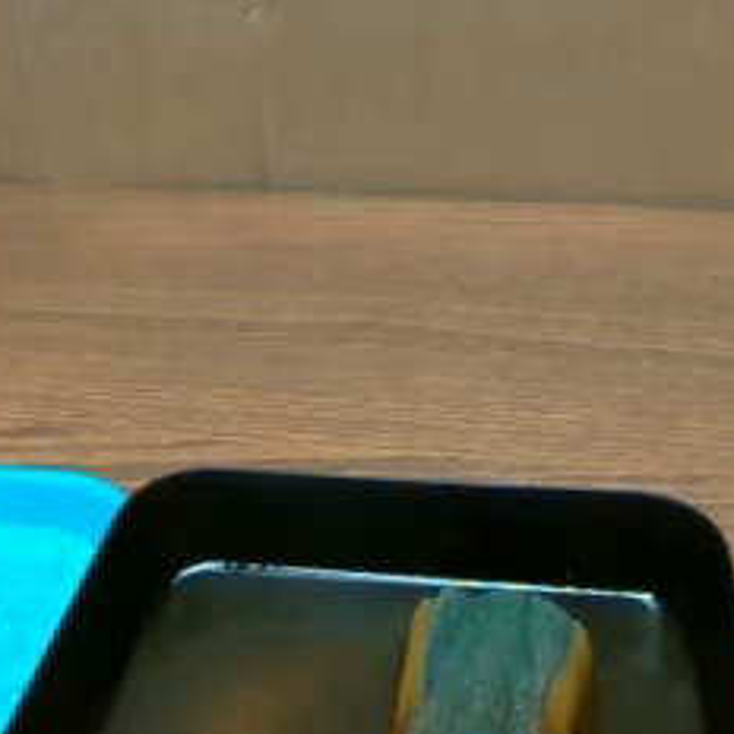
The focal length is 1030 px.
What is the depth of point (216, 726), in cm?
29.3
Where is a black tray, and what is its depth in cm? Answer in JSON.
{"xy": [416, 520], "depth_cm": 33.4}
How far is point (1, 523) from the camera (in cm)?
37.3
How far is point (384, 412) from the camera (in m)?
0.44
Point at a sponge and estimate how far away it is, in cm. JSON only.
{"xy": [485, 678], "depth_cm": 27.4}
